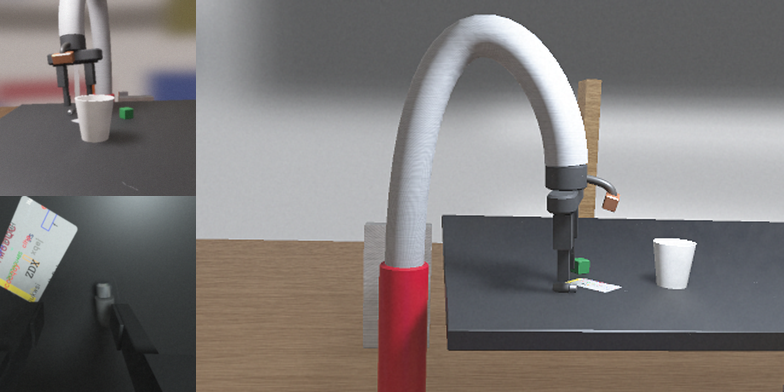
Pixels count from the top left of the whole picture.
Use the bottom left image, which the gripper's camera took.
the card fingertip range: 7.0 cm.
